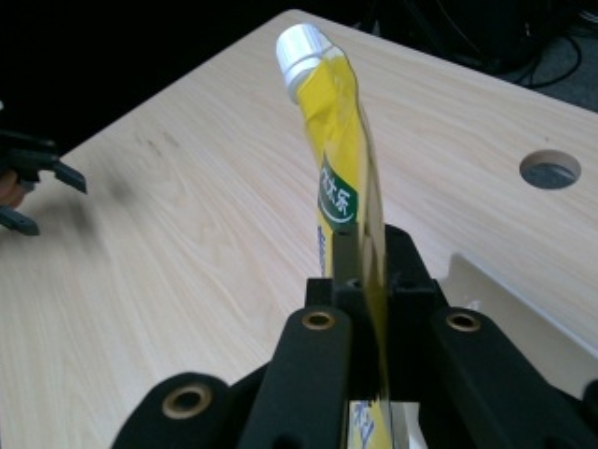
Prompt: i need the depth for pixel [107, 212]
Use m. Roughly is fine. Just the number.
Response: 0.52

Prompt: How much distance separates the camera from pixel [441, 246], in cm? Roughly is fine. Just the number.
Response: 34

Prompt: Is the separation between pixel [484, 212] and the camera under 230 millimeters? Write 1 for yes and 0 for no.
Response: 0

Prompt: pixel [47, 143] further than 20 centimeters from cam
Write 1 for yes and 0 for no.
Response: 1

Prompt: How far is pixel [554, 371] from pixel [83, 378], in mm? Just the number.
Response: 386

